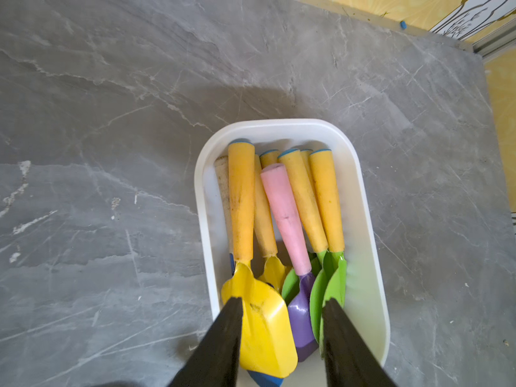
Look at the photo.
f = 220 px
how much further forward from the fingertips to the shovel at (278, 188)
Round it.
12 cm

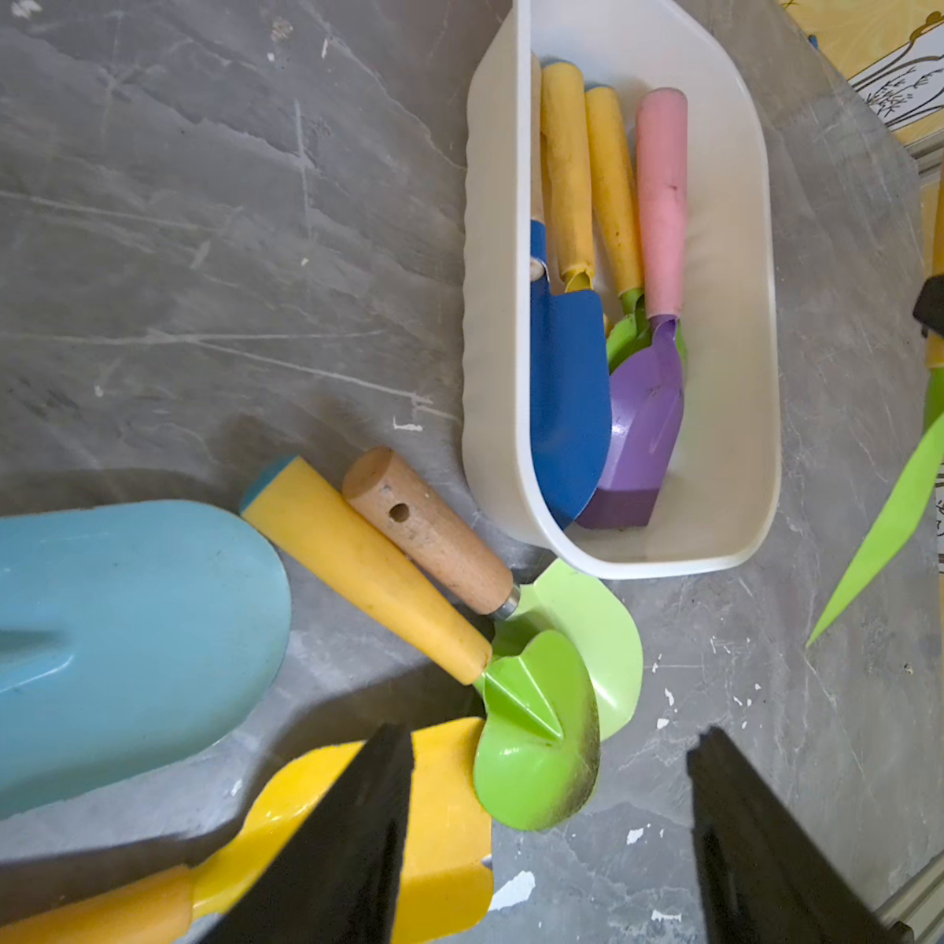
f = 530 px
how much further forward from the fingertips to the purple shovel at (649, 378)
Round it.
17 cm

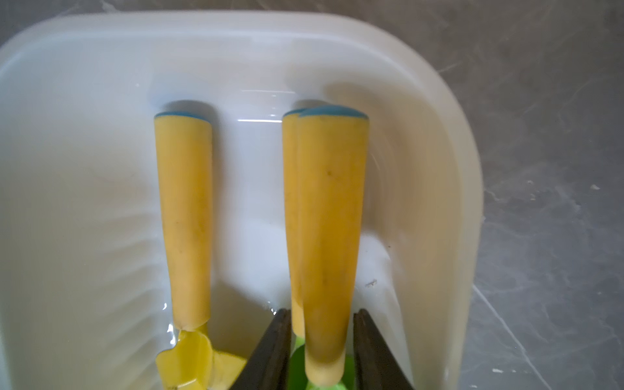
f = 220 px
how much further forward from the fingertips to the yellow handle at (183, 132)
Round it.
4 cm

